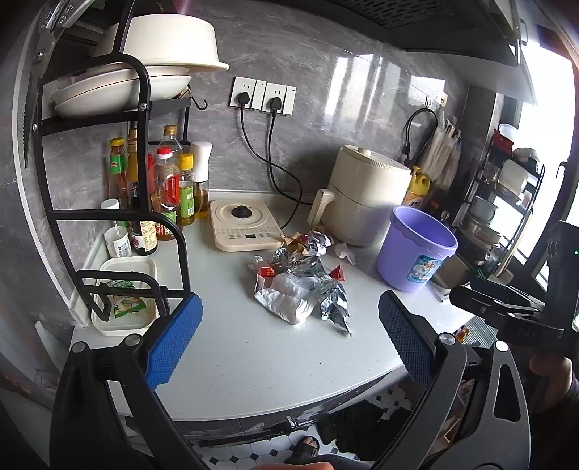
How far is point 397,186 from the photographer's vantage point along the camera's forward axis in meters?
0.539

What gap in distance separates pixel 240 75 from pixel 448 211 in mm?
945

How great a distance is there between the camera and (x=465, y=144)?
742 mm

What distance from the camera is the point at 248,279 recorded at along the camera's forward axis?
0.441 meters

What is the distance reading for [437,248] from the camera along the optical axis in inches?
15.44

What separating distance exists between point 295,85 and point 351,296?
1.865ft

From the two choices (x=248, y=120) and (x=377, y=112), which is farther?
(x=377, y=112)

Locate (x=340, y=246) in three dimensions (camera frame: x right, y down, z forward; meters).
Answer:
(0.138, 0.038, 0.583)

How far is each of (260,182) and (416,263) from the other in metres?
0.496

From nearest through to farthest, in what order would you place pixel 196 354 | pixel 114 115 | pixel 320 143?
pixel 114 115
pixel 196 354
pixel 320 143

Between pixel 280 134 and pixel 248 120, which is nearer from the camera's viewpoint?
pixel 248 120

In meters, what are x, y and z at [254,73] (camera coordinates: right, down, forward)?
(-0.090, -0.421, 0.479)

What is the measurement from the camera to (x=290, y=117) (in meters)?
0.583

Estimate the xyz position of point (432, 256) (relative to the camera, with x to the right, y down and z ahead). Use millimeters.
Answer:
(315, 53, 413)

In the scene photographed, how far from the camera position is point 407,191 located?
0.798 metres

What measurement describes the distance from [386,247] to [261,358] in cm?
38.3

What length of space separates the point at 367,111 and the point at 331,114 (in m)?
0.141

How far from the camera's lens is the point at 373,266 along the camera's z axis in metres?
0.563

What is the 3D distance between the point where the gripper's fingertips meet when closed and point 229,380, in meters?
0.235

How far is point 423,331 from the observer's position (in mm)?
72

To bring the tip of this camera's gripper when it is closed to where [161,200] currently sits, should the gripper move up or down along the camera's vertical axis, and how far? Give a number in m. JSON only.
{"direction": "up", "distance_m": 0.104}

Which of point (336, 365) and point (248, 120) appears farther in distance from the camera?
point (248, 120)

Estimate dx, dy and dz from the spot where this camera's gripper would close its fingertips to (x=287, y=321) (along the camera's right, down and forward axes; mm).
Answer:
(-3, 125, 244)

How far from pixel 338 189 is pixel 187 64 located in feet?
1.639

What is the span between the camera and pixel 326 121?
62.0 cm

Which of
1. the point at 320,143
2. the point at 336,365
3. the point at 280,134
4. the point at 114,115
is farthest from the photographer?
the point at 320,143

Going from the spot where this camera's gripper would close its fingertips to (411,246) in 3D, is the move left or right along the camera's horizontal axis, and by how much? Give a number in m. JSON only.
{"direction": "right", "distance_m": 0.268}
